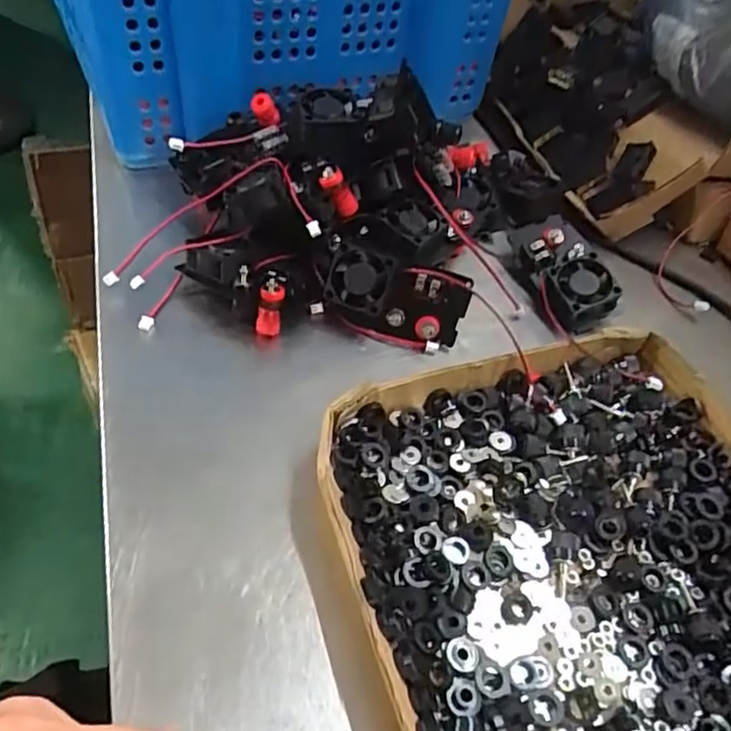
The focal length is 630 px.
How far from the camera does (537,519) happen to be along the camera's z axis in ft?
1.12

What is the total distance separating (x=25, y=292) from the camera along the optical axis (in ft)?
4.77

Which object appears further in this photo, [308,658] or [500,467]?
[500,467]

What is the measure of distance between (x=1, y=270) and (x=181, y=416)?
1337 millimetres

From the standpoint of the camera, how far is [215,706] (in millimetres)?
280

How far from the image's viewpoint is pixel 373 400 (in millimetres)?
360

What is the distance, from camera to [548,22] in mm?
592

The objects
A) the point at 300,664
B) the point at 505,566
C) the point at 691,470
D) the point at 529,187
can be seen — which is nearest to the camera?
the point at 300,664

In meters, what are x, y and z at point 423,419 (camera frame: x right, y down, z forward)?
(0.033, 0.031, 0.368)

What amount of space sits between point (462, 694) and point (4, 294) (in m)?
1.49

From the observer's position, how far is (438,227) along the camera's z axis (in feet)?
1.39

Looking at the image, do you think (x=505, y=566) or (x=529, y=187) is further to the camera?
(x=529, y=187)

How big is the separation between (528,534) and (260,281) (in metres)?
0.23

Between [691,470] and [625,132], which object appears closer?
[691,470]

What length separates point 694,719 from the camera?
0.28 metres

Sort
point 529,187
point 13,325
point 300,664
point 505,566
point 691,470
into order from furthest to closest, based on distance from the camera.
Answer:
point 13,325 > point 529,187 > point 691,470 > point 505,566 > point 300,664

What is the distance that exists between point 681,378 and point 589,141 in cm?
23.5

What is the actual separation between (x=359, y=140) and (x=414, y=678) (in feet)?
1.05

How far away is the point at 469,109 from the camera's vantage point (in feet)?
1.91

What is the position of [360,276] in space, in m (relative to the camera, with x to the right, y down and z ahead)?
(-0.003, -0.058, 0.414)

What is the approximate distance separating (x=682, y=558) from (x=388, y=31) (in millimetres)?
419

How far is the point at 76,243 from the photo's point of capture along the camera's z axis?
978 millimetres

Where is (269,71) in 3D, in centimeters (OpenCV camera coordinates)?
(-7.4, -22.8, 49.2)
